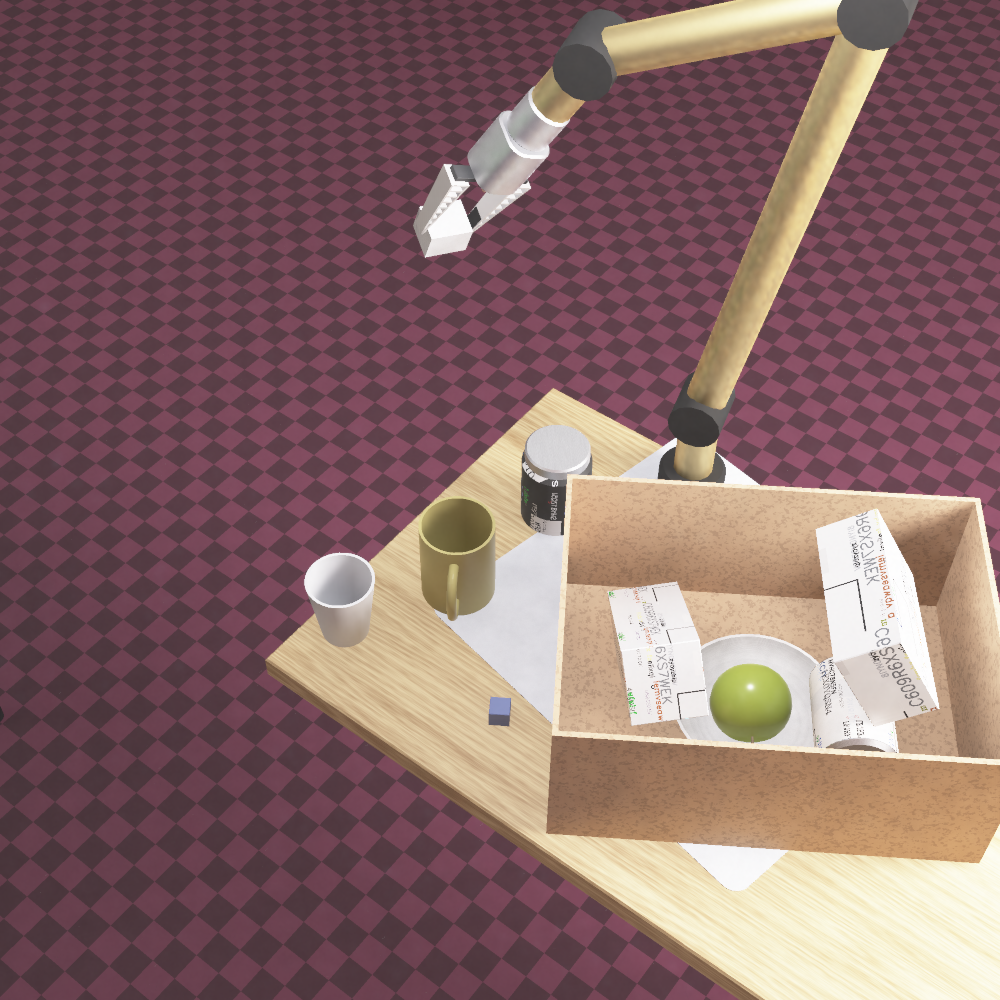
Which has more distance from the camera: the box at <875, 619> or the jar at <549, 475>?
jar
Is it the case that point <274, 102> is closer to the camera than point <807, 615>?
No.
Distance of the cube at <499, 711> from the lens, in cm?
145
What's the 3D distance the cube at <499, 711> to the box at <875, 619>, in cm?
38
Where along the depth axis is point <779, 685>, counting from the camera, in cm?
141
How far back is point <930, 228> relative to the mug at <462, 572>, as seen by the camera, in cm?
169
